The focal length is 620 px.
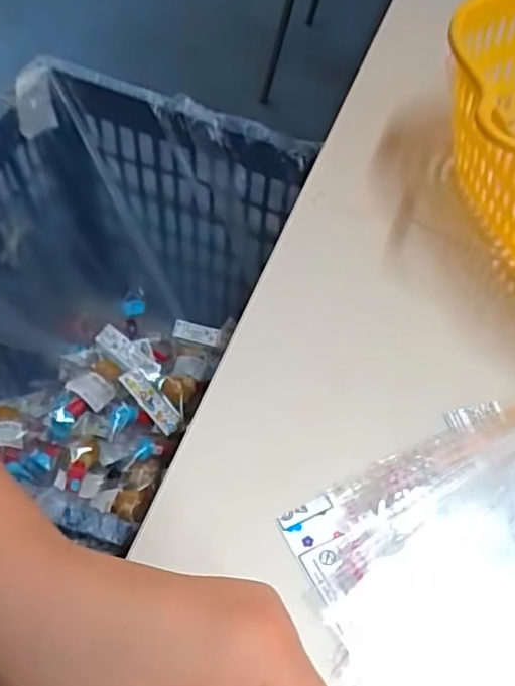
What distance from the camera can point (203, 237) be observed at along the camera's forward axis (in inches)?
44.20

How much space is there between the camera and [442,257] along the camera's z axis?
365 millimetres

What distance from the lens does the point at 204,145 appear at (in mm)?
965

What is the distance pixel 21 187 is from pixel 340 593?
86.9cm

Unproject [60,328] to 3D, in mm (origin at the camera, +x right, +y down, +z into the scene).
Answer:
(-336, -9, 1146)

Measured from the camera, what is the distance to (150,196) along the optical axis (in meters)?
1.086

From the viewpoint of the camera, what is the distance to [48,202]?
101.5cm

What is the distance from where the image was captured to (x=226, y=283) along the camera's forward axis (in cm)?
118.4

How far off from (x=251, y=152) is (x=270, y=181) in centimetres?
4.8

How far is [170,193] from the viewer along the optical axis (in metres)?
1.067

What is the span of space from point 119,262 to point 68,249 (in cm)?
11.3

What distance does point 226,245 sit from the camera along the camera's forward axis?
43.42 inches

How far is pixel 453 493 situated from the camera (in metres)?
0.264

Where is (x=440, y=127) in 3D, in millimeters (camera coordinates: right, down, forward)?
(118, -128, 413)

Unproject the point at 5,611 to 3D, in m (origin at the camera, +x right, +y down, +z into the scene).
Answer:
(-0.071, 0.077, 0.170)

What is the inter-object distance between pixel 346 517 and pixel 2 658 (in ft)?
0.479
